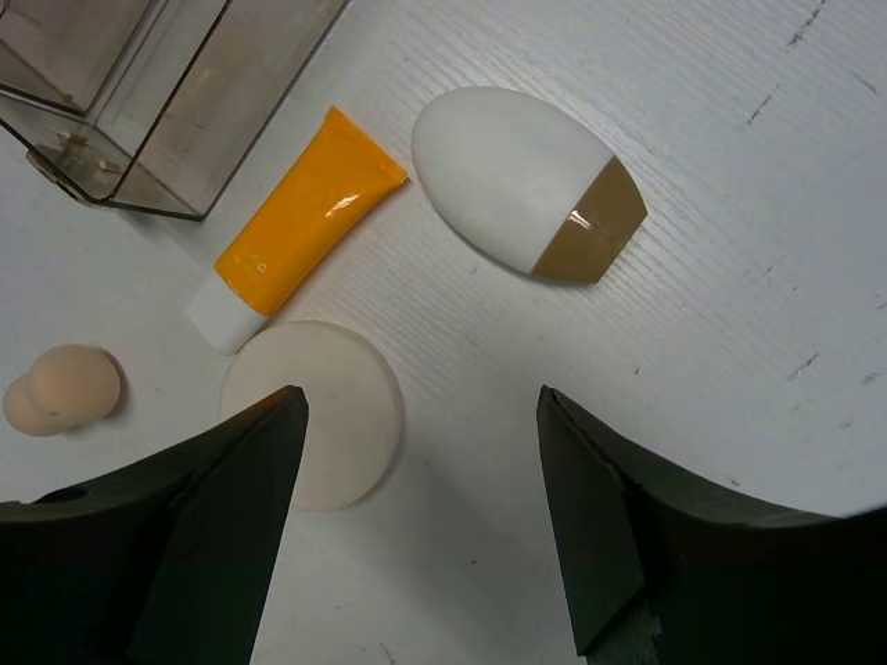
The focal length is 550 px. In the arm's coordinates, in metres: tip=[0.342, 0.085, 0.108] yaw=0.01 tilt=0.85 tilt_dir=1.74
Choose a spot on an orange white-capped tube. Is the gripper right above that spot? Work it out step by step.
Orange white-capped tube: pixel (295, 229)
Going straight down, the gripper lands at: (467, 367)
Error right in the image ~ -0.073 m
Error up in the image ~ 0.060 m
Image right, in the arm's axes = (cos(yaw), sin(yaw)) = (cos(0.01), sin(0.01)) = (1.000, 0.010)
Image up, in the arm's axes = (-sin(yaw), cos(yaw)) = (-0.010, 1.000)
Move = error right * image right + error up * image up = -0.073 * (1.000, 0.010) + 0.060 * (-0.010, 1.000) = (-0.074, 0.059) m
Goal = tip + move = (0.342, 0.085) + (-0.074, 0.059) = (0.268, 0.144) m
Length of the move = sqrt((-0.074)**2 + 0.059**2) = 0.095 m
Lined up (within 0.02 m)? 0.095 >= 0.02, so no
